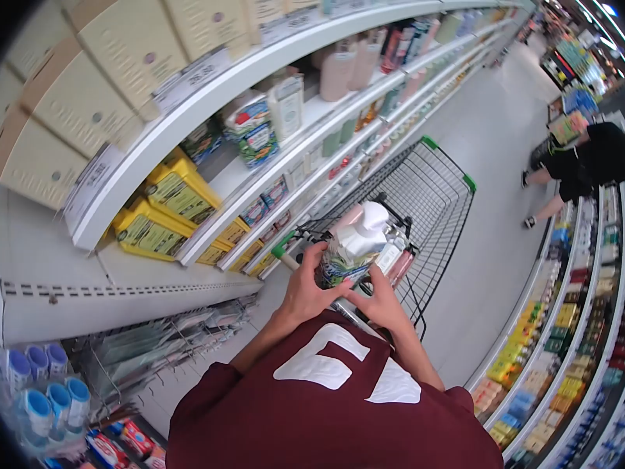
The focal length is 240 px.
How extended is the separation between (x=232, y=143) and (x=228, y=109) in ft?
0.53

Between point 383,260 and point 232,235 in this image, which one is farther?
point 383,260

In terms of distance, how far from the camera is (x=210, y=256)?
0.70m

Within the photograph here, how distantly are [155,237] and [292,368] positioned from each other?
1.078ft

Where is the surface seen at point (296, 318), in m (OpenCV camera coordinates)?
(-0.027, 0.140, 0.384)

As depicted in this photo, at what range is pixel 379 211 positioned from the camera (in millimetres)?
323

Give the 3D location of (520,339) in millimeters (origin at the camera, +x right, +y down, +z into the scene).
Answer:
(1613, 812, 1195)

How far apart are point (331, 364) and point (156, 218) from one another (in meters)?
0.36

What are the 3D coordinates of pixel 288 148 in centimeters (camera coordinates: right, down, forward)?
(-6.0, -20.8, 55.1)

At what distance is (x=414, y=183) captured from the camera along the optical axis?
1175 mm

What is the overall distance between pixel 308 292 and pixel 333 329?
0.08m

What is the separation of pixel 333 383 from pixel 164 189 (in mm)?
375

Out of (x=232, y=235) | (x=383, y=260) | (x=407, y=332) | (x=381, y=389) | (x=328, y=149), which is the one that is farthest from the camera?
(x=383, y=260)

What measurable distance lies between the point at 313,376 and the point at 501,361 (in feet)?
6.17

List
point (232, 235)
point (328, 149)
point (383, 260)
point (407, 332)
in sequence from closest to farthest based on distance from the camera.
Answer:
point (407, 332)
point (232, 235)
point (328, 149)
point (383, 260)

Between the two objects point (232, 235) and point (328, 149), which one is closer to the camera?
point (232, 235)

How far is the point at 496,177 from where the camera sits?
6.131 feet

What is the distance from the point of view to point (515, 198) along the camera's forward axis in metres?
1.82

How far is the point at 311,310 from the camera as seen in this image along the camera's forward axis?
15.12 inches

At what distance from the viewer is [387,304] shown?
1.290 ft

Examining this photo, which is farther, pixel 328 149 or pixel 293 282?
pixel 328 149

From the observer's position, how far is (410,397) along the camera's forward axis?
0.23m

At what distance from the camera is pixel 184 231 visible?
451 mm
